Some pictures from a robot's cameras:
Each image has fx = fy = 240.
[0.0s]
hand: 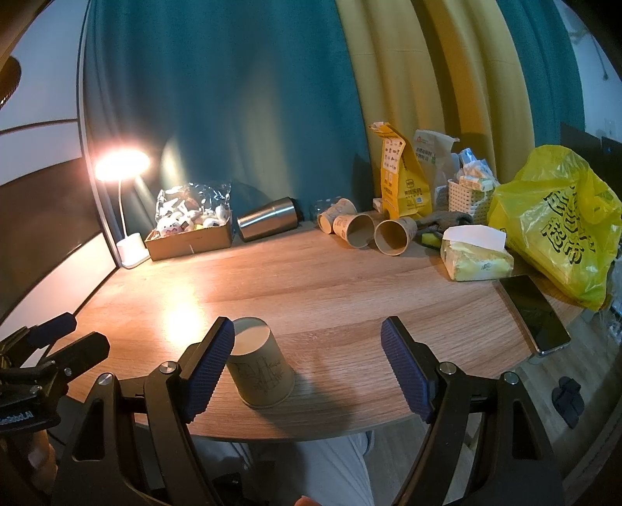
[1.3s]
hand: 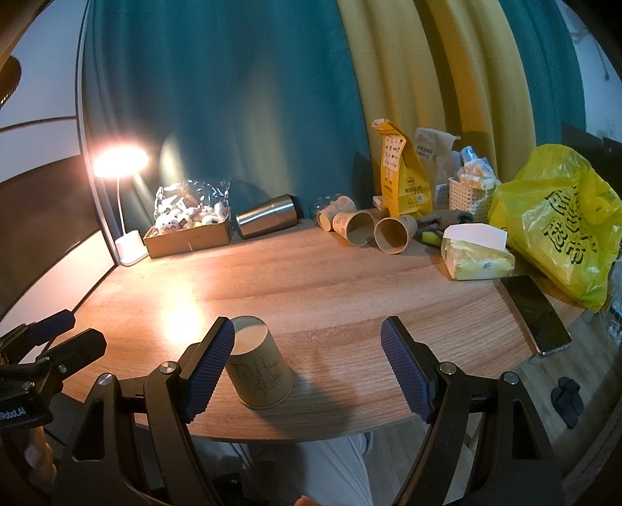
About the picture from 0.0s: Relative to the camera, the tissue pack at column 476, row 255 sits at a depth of 32 centimeters.
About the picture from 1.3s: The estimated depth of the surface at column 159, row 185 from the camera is 60 centimeters.
